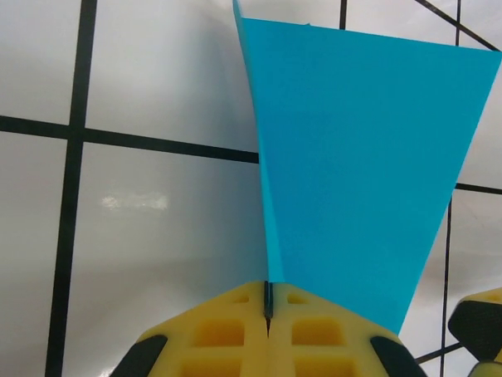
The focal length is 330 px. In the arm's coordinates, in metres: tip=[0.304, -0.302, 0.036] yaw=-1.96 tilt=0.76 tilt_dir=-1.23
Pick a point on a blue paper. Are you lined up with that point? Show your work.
Blue paper: pixel (367, 119)
Going straight down, the gripper lands at: (223, 277)
Gap right in the image ≈ 0.026 m
Gap up in the image ≈ 0.052 m
Image right, in the arm's axes = (cos(yaw), sin(yaw)) = (cos(-1.96), sin(-1.96)) = (-0.379, -0.925)
Image up, in the arm's axes = (-sin(yaw), cos(yaw)) = (0.925, -0.379)
Move = gap right · image right + gap up · image up = 0.026 · (-0.379, -0.925) + 0.052 · (0.925, -0.379) = (0.038, -0.044) m
New position = tip + move = (0.304, -0.302) + (0.038, -0.044) = (0.342, -0.346) m
Length of the move = √(0.038² + (-0.044)²) = 0.058 m
Lined up (within 0.02 m)? 0.058 ≥ 0.02, so no
